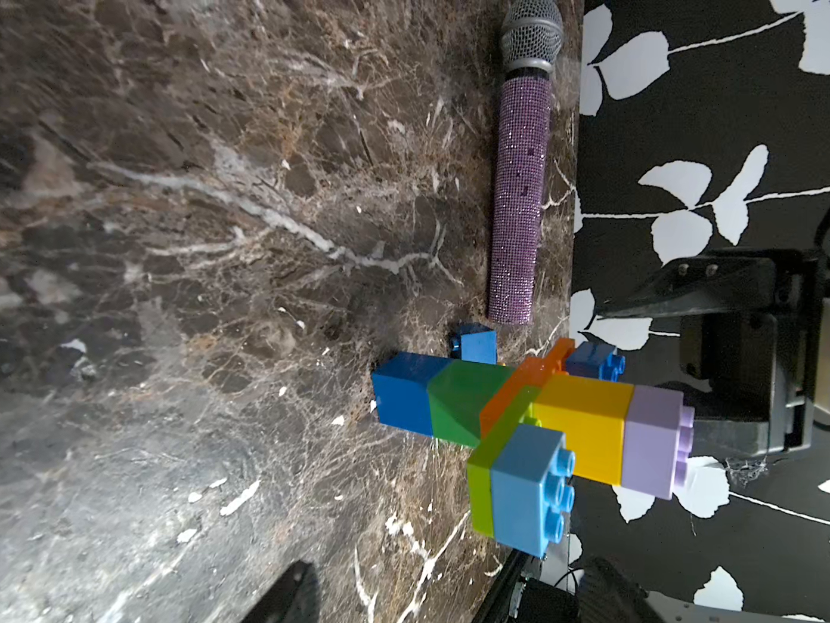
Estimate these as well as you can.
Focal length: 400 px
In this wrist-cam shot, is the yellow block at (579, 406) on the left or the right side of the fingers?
right
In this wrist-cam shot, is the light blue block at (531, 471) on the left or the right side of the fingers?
right
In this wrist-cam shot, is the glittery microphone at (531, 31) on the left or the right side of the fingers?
right
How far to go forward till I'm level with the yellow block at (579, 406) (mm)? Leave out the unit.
87
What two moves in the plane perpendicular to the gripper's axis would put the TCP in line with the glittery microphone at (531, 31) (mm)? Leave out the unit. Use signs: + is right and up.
67, 151
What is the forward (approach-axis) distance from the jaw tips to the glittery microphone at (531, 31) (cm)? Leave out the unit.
30.8
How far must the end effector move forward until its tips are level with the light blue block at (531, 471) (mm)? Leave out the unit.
48
